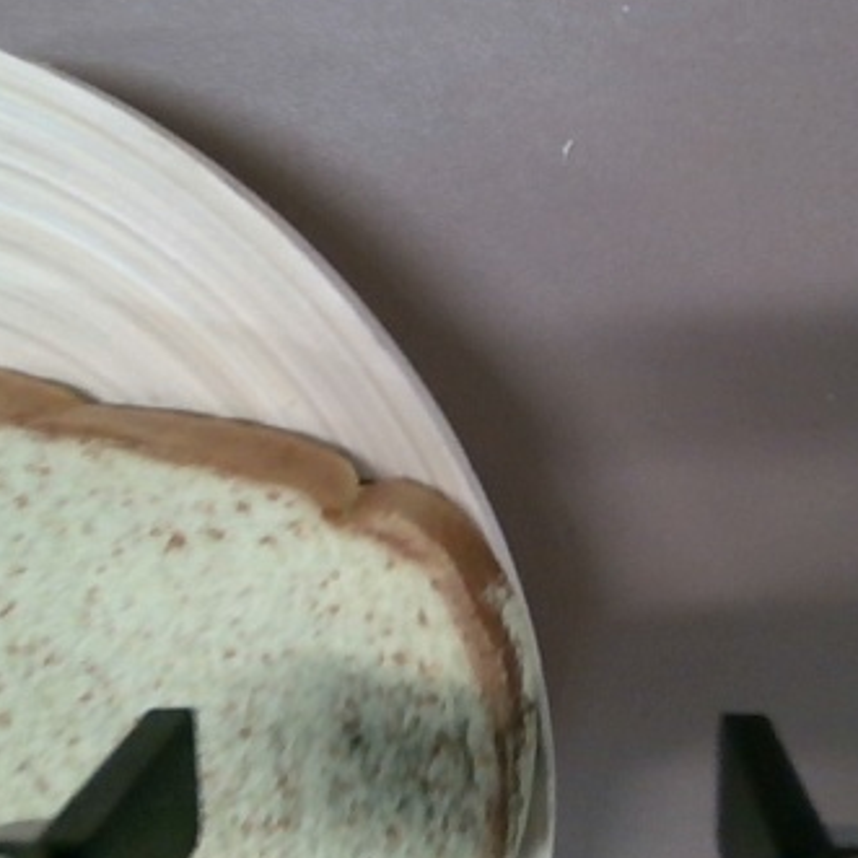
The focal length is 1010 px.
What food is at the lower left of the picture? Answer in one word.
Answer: Bread
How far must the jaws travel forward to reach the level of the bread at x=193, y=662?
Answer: 1.4 in.
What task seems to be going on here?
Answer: The gripper seems to be reaching toward a slice of bread on a plate, perhaps to pick it up.
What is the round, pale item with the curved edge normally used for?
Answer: Holding or serving food
